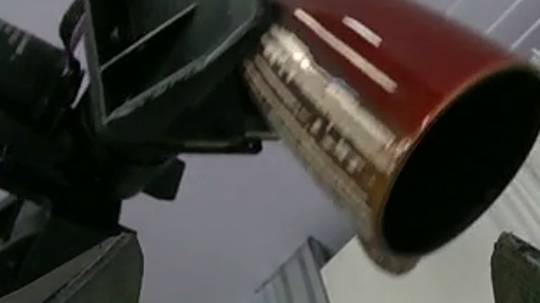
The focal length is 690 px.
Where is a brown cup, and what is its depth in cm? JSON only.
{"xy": [412, 118], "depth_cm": 16.2}
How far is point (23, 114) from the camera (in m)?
0.317
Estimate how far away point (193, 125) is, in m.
0.249
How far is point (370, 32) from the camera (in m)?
0.182
